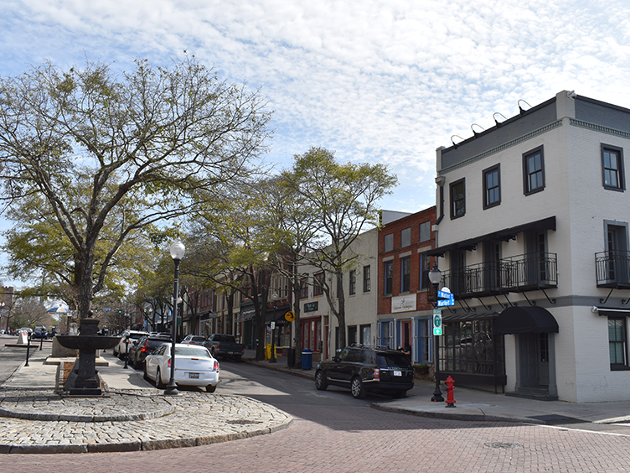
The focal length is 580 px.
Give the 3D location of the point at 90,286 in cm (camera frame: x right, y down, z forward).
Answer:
(-668, 149, 1730)

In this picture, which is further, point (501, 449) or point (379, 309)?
point (379, 309)

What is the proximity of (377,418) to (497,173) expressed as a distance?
12.4m

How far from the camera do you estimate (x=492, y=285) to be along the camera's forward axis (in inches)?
867

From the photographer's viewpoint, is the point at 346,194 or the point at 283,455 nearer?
the point at 283,455

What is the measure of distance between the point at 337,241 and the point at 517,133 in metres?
9.87

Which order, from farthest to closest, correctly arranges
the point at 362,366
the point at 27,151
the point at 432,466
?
1. the point at 362,366
2. the point at 27,151
3. the point at 432,466

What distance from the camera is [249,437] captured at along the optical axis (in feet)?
35.8

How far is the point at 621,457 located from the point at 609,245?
490 inches

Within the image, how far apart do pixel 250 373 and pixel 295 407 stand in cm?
1259

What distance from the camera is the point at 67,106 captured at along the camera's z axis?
17.4 meters

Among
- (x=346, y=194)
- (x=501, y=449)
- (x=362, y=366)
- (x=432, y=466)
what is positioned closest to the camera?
(x=432, y=466)

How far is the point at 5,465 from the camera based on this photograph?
25.1ft

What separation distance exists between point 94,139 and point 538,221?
580 inches

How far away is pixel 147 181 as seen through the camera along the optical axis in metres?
18.9

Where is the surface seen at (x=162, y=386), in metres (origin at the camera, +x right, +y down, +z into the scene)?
(-5.06, 4.97, 19.32)

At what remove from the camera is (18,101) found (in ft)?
55.3

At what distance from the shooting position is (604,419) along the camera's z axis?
48.7 feet

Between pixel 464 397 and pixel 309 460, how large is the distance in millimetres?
12813

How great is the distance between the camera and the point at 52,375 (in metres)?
19.8

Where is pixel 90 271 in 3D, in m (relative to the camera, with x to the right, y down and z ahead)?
(-6.62, 1.02, 17.06)

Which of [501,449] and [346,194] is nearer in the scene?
[501,449]

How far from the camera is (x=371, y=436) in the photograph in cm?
1143
